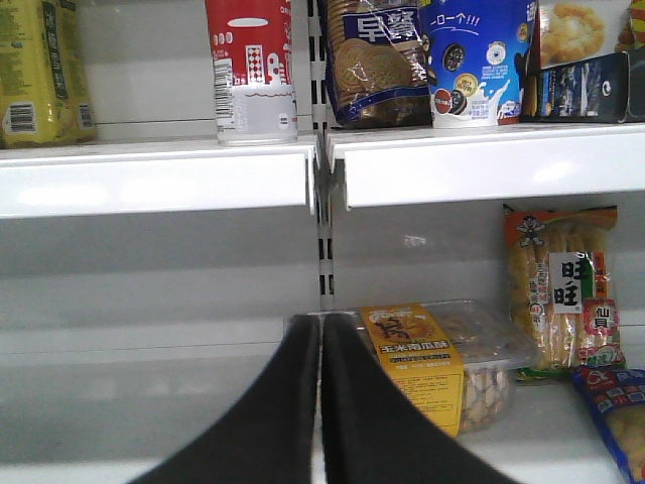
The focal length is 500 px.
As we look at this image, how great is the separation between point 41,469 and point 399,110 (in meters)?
0.498

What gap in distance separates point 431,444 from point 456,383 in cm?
43.2

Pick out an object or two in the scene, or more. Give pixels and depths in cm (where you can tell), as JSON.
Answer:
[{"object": "coke", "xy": [252, 71], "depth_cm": 31.1}, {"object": "clear packet", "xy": [433, 358]}]

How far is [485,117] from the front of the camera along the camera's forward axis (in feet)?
1.306

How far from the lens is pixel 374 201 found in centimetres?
27.1

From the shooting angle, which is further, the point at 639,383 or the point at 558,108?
the point at 639,383

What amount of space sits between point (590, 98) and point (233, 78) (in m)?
0.227

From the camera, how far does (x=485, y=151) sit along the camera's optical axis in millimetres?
274

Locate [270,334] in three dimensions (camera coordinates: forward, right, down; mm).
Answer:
(661, -68, 142)

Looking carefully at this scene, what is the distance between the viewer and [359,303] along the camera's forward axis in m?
0.650

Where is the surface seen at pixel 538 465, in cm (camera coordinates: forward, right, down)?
(43.2, 18.7, 20.5)

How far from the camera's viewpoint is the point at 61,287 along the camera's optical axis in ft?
2.108

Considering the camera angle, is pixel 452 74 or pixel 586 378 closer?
pixel 452 74

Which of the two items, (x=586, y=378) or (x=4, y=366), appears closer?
(x=586, y=378)

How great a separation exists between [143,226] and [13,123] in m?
0.188

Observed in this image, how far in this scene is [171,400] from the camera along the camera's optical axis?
1.877 ft

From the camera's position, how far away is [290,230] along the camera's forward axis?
62.9 centimetres

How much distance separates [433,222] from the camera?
2.068 ft
